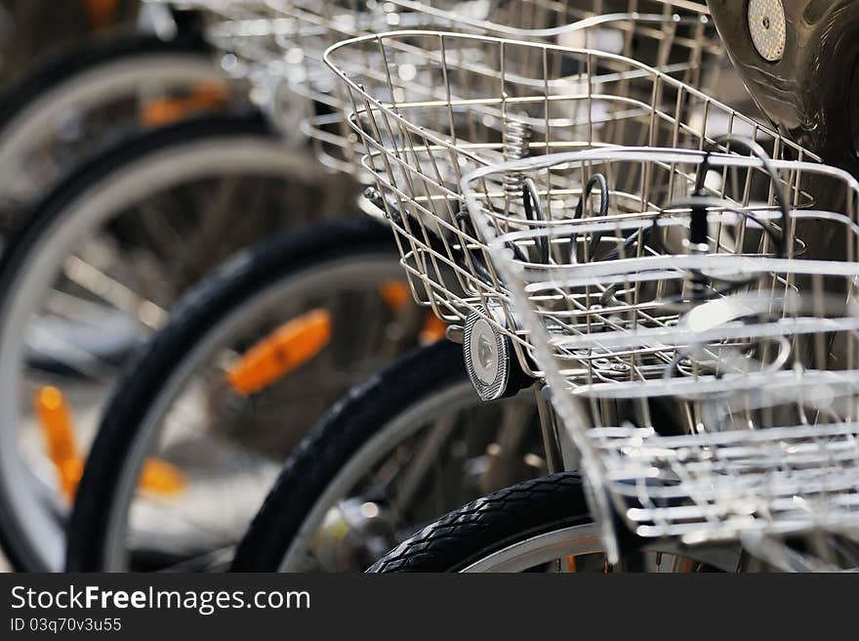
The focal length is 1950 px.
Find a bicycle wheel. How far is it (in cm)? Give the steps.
Position in the image: (532, 536)
Edges: (386, 554), (737, 554)
Span in the image = 737 - 386 = 351 px
Physical span ≈ 25.9 cm
Distance = focal length × physical span / span in the image = 1950 × 25.9 / 351 = 143.9 cm
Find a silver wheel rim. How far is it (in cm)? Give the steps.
Position in the image: (199, 354)
Edges: (105, 568), (387, 254)
Span in the image = √((387 - 105)² + (568 - 254)²) = 422 px
Physical span ≈ 42.7 cm
Distance = focal length × physical span / span in the image = 1950 × 42.7 / 422 = 197.3 cm
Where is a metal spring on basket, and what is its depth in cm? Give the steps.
Position in the image: (514, 152)
Edges: (512, 197), (516, 120)
Span in the image = √((516 - 512)² + (197 - 120)²) = 77 px
Physical span ≈ 6.2 cm
Distance = focal length × physical span / span in the image = 1950 × 6.2 / 77 = 157.0 cm
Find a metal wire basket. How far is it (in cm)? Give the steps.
Position in the image: (498, 125)
Edges: (365, 156), (806, 152)
Span in the image = √((806 - 365)² + (156 - 152)²) = 441 px
Physical span ≈ 38.7 cm
Distance = focal length × physical span / span in the image = 1950 × 38.7 / 441 = 171.1 cm
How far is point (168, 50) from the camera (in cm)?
259.2
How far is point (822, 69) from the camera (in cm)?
144.6
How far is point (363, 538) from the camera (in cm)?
193.7
